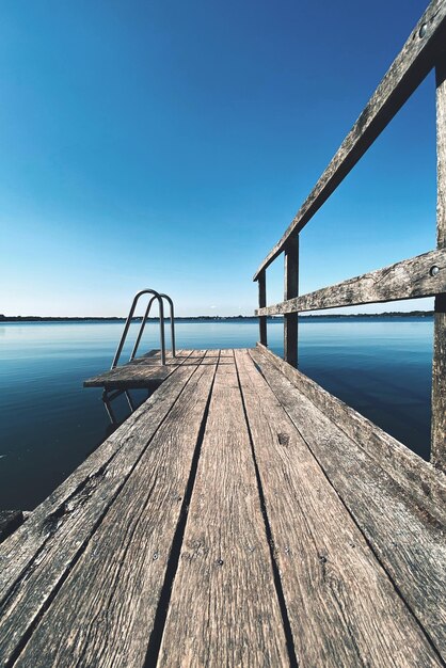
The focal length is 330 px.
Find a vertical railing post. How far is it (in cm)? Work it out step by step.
Pixel: (290, 295)
Edges: (290, 363), (291, 237)
Size in the image = √((291 − 290)² + (363 − 237)²) = 126 px
Physical size ≈ 85.2 cm
Depth = focal length × physical size / size in the image = 330 × 85.2 / 126 = 223.1 cm
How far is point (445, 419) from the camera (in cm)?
85.1
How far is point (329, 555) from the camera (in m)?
0.798
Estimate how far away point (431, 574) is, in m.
0.753
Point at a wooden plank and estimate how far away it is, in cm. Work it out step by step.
Pixel: (323, 551)
Edges: (236, 354), (377, 664)
Size in the image = √((377 − 236)² + (664 − 354)²) = 341 px
Physical size ≈ 80.3 cm
Depth = focal length × physical size / size in the image = 330 × 80.3 / 341 = 77.7 cm
